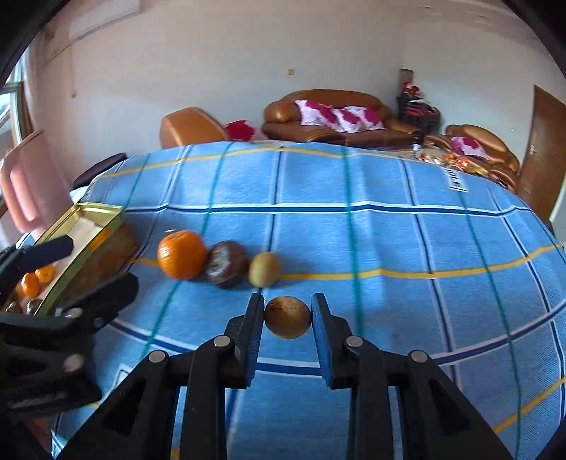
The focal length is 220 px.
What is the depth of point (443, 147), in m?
2.145
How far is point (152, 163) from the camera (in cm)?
28.6
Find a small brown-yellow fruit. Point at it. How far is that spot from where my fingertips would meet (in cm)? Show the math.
Where the fingertips would meet: at (287, 303), depth ≈ 12.9 cm
Small brown-yellow fruit: at (287, 317), depth ≈ 11.0 cm
Ahead = object depth - fingertip depth = 11.0 - 12.9 = -1.9 cm
Right of the fingertips ≈ 0.0 cm
Down from the fingertips ≈ 0.3 cm
Total distance = √(ahead² + right² + down²) = √((-1.9)² + 0.0² + 0.3²) = 1.9 cm
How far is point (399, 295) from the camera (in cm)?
15.5
